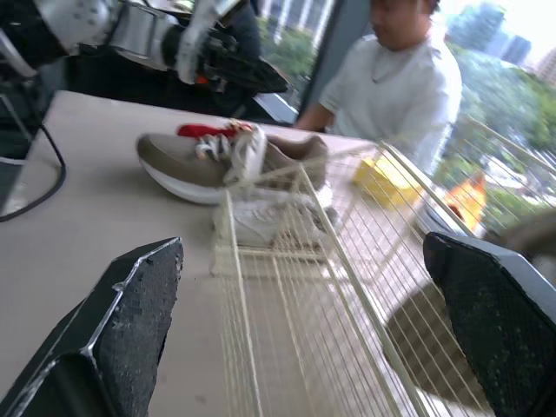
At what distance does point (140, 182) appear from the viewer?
18.13 inches

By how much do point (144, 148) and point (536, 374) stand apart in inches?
17.52

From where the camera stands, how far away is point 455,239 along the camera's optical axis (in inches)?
3.44

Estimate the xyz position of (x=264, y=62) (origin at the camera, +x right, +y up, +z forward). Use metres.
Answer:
(-0.014, 0.154, 0.354)

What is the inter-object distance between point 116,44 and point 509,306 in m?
0.399

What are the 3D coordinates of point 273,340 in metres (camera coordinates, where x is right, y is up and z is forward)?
(-0.005, -0.125, 0.326)

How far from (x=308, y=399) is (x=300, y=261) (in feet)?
0.544

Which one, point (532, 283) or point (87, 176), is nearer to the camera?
point (532, 283)

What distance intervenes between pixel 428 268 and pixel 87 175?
1.495 feet

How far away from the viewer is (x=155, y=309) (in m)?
0.079

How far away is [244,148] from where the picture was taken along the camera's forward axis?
0.421m

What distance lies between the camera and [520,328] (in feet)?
0.209

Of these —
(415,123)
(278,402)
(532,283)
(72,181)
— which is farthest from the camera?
(415,123)

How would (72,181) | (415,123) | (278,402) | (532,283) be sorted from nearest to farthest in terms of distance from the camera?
(532,283)
(278,402)
(72,181)
(415,123)

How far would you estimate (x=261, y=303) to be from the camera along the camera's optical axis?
0.357m

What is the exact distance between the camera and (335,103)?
119.2 centimetres

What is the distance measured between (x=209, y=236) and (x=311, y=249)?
12.4 cm

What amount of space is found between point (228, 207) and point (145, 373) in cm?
25.1

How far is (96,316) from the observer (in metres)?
0.060

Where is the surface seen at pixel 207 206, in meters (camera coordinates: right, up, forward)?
(-0.096, 0.005, 0.462)

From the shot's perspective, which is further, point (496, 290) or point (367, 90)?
point (367, 90)

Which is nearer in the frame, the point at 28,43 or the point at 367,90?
the point at 28,43

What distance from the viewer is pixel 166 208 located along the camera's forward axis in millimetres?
435
